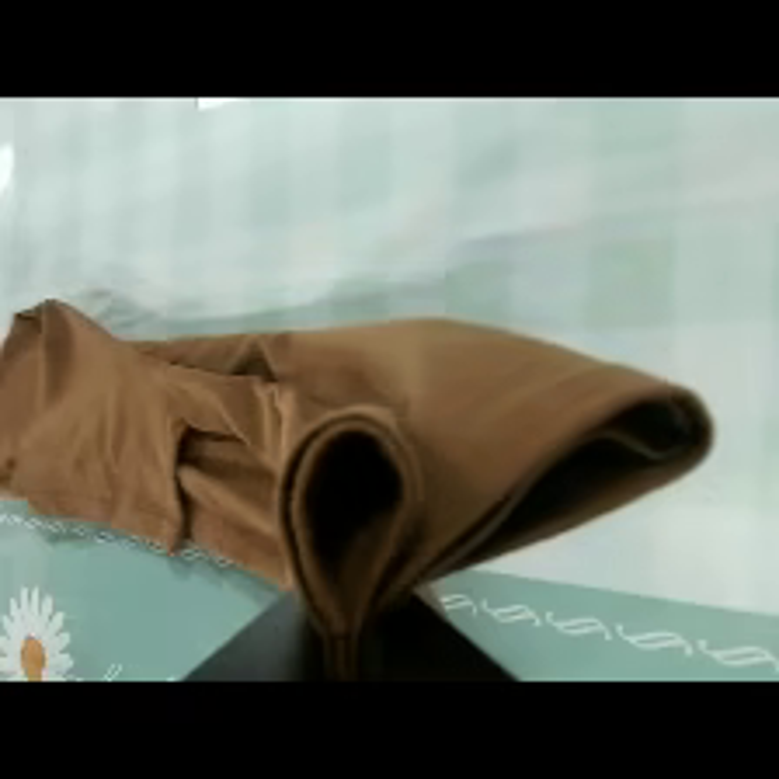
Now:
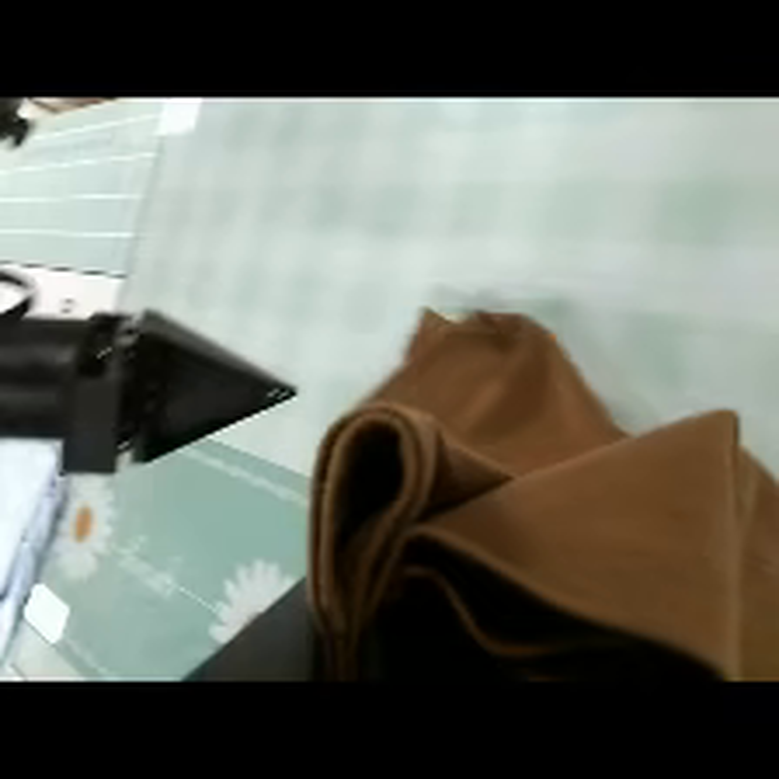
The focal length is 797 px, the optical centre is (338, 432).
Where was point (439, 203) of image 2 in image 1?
[96, 228]
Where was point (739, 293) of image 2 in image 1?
[307, 257]
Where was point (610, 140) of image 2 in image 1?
[201, 146]
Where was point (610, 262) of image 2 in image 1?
[221, 252]
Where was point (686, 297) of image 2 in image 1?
[275, 269]
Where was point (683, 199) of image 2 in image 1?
[257, 187]
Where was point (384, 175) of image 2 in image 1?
[51, 212]
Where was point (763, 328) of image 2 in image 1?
[326, 282]
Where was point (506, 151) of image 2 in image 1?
[133, 171]
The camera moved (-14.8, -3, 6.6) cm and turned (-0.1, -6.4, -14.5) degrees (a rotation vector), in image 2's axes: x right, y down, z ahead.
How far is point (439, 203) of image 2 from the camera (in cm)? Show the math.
Same point in image 1: (96, 228)
Lens distortion: small
Without the rotation = (96, 228) rotated by (0.1, 6.4, 14.5) degrees = (246, 189)
Parallax in x = 246 - 439 = -193 px
Pixels from centre = 246 - 338 = -92 px
Depth = (focal length * move right - pixels from centre * move ahead) / parallax = (797 * (-14.8) - (-92) * 6.6) / (-193) = (-11795.6 - (-607.2)) / (-193) = -11188.4 / (-193) = 58.0 cm
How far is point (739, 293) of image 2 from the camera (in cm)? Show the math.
Same point in image 1: (307, 257)
Lens distortion: small
Without the rotation = (307, 257) rotated by (0.1, 6.4, 14.5) degrees = (441, 264)
Parallax in x = 441 - 739 = -298 px
Pixels from centre = 441 - 338 = 103 px
Depth = (focal length * move right - pixels from centre * move ahead) / parallax = (797 * (-14.8) - 103 * 6.6) / (-298) = (-11795.6 - 679.8) / (-298) = -12475.4 / (-298) = 41.9 cm
